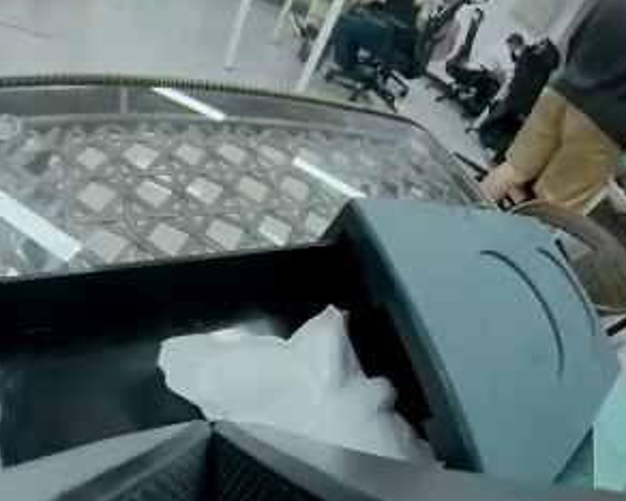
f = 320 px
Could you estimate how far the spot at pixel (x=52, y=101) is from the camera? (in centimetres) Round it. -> 20 centimeters
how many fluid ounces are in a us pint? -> 16 fluid ounces
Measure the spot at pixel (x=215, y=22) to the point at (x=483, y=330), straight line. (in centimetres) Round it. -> 341 centimeters
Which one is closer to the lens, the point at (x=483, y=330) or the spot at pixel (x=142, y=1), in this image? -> The point at (x=483, y=330)
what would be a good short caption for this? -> gripper view over a glass-topped table
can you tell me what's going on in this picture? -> it's a tilted close-up of a crumpled white item by a black and blue-grey object on a glass-topped table, with people and office chairs in the background.
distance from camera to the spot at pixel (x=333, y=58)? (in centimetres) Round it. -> 259 centimeters
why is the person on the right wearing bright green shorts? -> the shorts aren't bright green, they're tan.
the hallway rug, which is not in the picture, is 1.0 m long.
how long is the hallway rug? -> the hallway rug is 1.0 m long.
